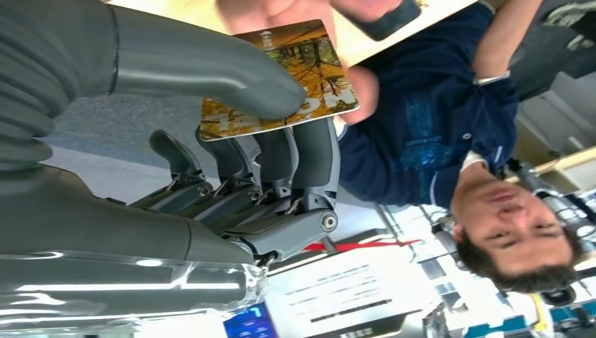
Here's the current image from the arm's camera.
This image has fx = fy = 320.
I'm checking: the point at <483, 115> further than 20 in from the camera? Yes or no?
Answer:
Yes.
